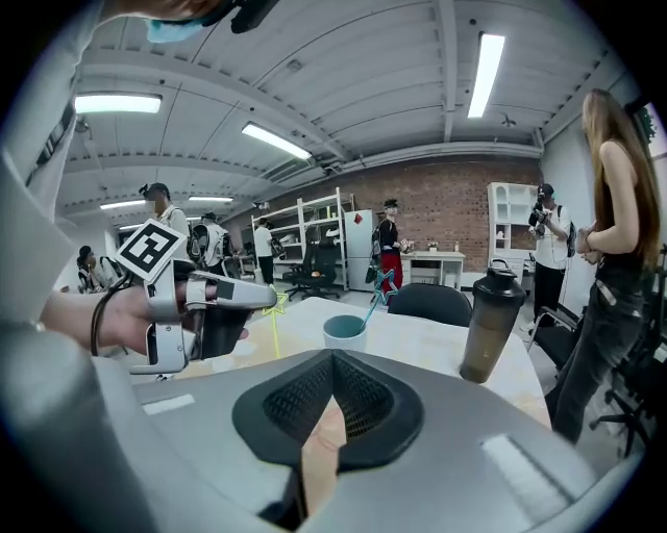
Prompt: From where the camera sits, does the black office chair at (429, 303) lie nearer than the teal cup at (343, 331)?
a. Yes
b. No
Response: b

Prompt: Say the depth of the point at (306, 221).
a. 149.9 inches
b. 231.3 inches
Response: a

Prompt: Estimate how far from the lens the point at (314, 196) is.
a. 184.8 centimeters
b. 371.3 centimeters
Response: b

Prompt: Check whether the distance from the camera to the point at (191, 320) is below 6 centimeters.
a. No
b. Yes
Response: a

